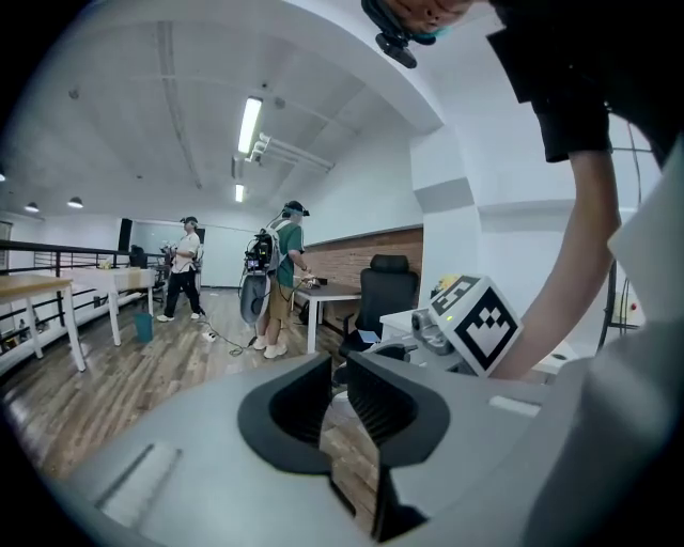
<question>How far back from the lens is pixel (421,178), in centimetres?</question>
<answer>103.6cm</answer>
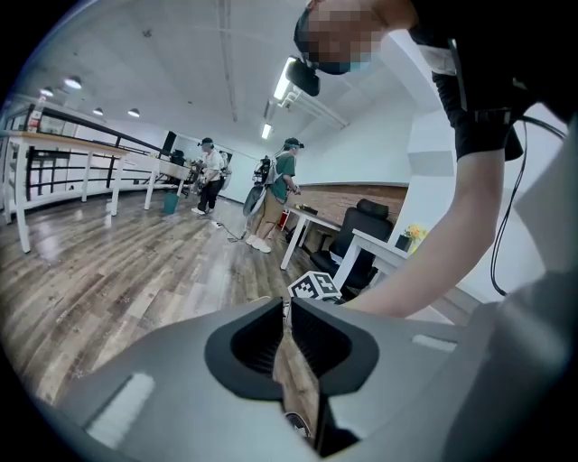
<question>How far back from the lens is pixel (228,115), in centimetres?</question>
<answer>427.2cm</answer>
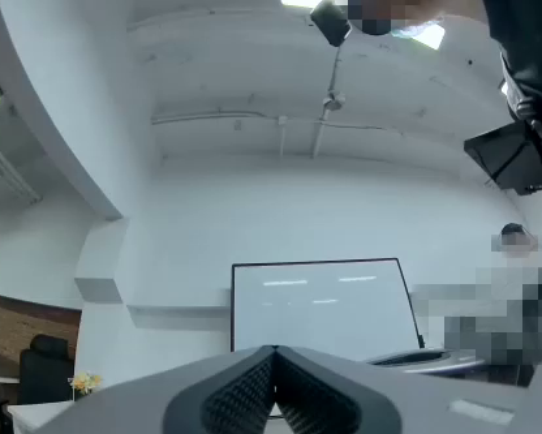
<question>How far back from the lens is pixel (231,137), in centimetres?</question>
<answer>203.4cm</answer>
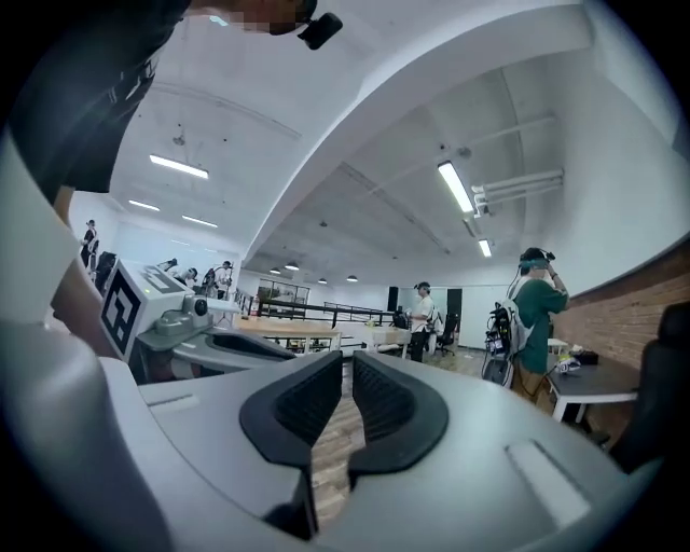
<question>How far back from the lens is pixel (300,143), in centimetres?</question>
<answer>215.4cm</answer>
